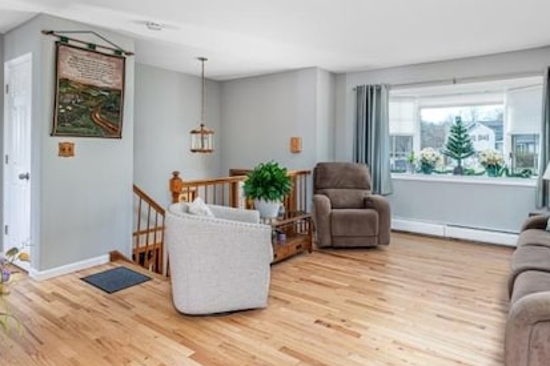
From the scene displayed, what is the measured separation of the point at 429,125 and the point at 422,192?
3.26 feet

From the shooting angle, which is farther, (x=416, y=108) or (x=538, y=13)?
(x=416, y=108)

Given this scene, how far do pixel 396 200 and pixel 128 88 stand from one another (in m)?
3.83

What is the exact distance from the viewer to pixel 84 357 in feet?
7.58

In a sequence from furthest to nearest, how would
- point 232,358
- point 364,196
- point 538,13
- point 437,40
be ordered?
point 364,196 → point 437,40 → point 538,13 → point 232,358

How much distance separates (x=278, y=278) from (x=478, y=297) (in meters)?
1.75

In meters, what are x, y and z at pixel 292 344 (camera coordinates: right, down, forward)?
(0.12, 1.01, 2.37)

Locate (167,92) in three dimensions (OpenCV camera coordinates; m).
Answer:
(-1.63, -1.42, 5.55)

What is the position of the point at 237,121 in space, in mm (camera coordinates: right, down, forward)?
(-617, -1082, 6177)

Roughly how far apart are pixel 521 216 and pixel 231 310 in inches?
145

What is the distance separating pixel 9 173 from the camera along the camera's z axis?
13.0ft

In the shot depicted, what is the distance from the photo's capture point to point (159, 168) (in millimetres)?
5594

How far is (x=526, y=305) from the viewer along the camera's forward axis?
5.15 feet

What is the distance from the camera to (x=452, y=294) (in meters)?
3.02

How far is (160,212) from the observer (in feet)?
12.5

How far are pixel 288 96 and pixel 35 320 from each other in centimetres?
403

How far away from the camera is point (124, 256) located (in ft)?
13.4

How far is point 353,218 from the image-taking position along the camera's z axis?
4.27 metres

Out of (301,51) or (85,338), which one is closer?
(85,338)

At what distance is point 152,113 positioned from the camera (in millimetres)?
5390

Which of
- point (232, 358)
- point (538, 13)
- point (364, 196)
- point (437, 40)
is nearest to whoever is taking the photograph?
point (232, 358)

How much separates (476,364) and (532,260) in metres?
0.87

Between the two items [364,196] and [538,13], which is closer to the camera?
[538,13]
